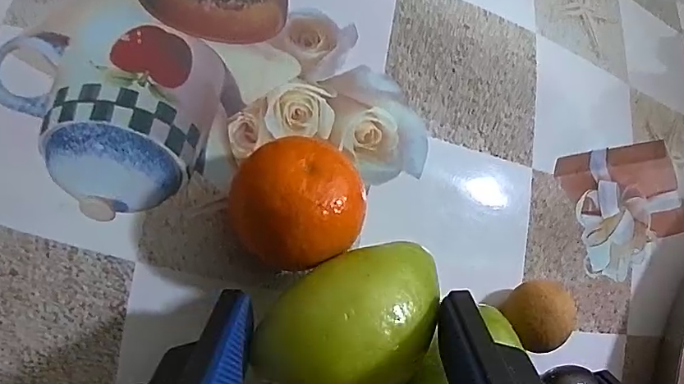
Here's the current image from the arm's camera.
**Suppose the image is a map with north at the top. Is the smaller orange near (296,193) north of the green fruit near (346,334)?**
Yes.

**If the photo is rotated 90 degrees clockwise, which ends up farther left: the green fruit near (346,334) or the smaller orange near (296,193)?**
The green fruit.

